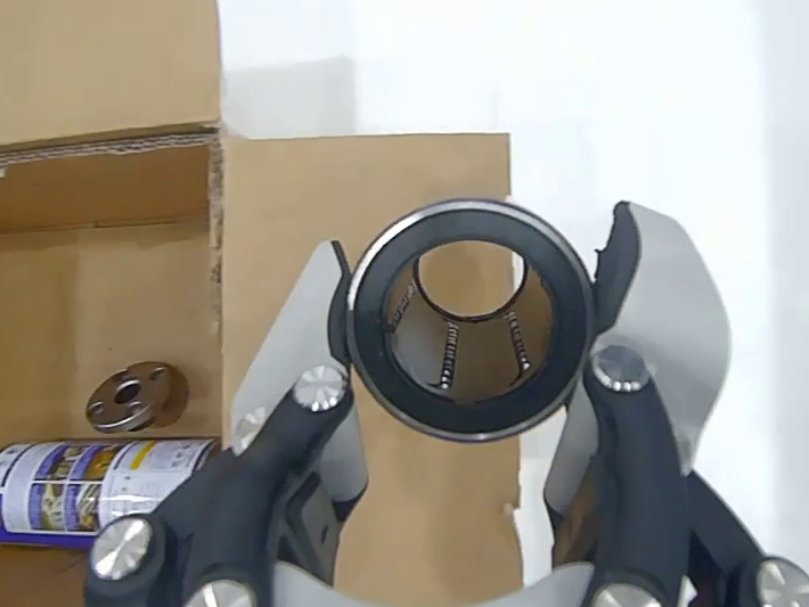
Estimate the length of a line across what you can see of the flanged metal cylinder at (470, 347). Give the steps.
True size ≈ 4.7 cm
Edge pixels: (470, 199), (470, 440)
Apparent size = 440 − 199 = 241 px
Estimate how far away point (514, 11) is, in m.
0.387
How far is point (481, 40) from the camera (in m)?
0.388
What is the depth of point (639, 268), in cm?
9.9
